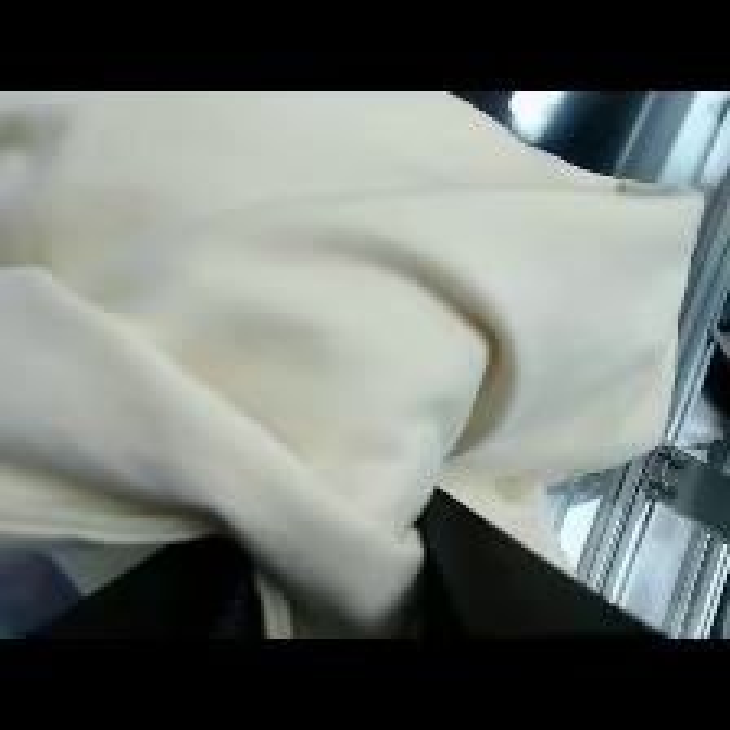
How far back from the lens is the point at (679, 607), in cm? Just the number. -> 56.1
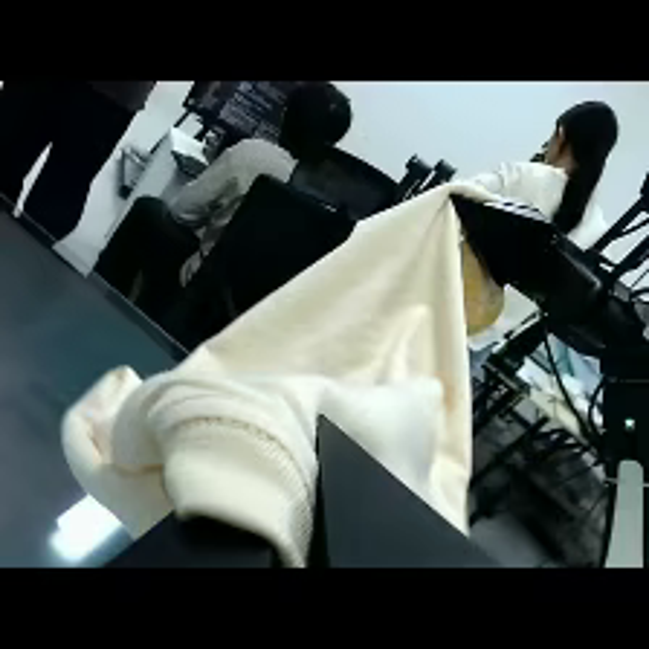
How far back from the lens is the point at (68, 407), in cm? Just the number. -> 101.5
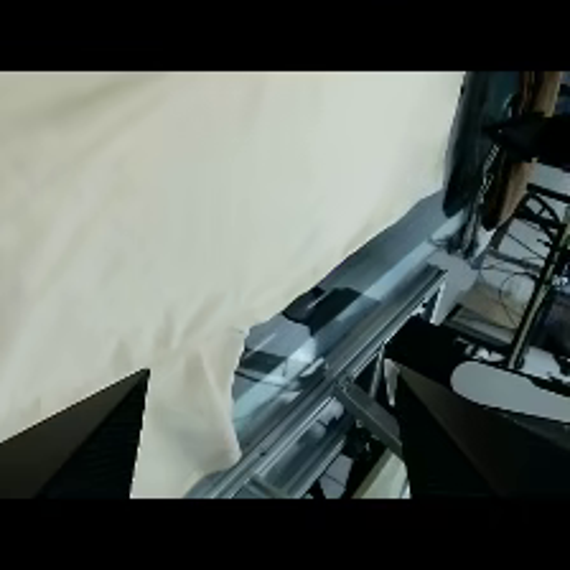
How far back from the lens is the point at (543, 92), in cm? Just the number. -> 84.0
